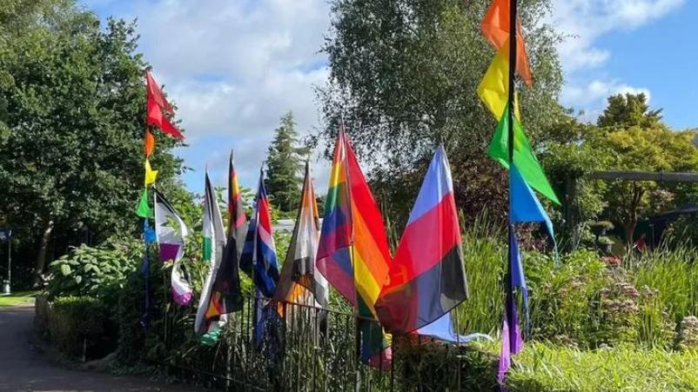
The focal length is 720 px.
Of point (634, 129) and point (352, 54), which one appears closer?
point (352, 54)

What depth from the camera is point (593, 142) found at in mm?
28703

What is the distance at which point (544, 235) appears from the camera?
38.3 ft

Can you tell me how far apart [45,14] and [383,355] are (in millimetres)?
28897

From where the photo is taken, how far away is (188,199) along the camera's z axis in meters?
11.4

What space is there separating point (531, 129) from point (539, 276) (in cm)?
1128

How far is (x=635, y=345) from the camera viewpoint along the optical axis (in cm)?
609

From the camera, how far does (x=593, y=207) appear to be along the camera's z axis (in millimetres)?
16281

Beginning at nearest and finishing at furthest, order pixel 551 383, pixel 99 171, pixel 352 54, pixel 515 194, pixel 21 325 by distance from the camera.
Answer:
pixel 551 383 → pixel 515 194 → pixel 21 325 → pixel 352 54 → pixel 99 171

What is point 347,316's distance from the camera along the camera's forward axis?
6188 millimetres

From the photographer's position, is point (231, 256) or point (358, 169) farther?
point (231, 256)

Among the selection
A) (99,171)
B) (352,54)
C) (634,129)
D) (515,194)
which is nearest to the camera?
(515,194)

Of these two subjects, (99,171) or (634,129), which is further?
(634,129)

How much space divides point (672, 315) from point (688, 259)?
46.3 inches

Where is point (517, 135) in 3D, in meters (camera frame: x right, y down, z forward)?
(1.14, -0.41, 4.90)

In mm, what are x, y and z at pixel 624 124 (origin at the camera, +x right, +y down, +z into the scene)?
(14312, -3708, 37500)

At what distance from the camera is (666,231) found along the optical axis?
10305mm

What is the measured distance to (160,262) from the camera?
9.83m

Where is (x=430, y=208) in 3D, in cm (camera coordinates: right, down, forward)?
(56, 8, 497)

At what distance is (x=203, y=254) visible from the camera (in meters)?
8.86

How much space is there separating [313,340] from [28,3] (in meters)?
25.4

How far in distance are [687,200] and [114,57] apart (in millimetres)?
25611

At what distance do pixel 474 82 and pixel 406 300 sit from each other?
512 inches
